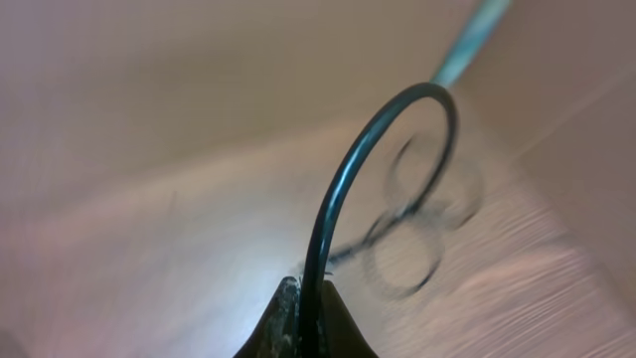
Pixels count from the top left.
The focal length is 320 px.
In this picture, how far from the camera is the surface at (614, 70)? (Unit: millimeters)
434

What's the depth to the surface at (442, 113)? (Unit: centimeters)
69.8

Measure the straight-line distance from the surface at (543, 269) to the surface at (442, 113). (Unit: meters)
0.352

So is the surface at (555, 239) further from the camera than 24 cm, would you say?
Yes

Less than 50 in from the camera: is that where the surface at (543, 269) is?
Yes

